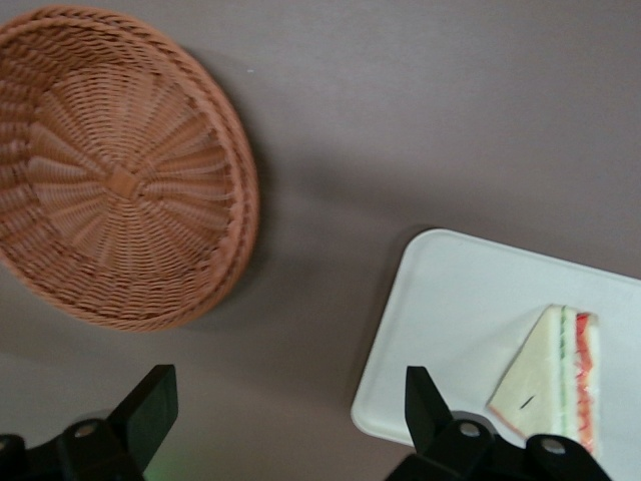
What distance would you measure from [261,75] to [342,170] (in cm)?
11.3

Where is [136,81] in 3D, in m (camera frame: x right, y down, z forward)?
(-0.172, -0.151, 0.356)

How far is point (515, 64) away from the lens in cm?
32.7

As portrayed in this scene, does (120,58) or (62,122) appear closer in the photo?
(120,58)

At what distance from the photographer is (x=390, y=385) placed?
1.465 ft

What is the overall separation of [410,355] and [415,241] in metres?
0.134

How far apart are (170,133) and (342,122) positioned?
0.534ft

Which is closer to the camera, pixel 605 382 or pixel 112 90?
pixel 112 90

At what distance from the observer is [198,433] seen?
0.508 metres

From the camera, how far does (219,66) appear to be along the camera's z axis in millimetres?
353

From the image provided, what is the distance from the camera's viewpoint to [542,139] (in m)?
0.344

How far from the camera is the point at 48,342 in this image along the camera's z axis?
48.6 cm

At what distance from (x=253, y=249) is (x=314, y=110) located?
153 mm

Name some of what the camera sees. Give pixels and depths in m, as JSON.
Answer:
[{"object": "tray", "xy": [457, 311], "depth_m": 0.406}]

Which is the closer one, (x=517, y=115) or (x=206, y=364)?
(x=517, y=115)

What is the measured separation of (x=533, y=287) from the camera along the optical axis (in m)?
0.388

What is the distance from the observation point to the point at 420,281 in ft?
1.310

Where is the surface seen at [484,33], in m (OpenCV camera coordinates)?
(0.135, -0.177, 0.323)
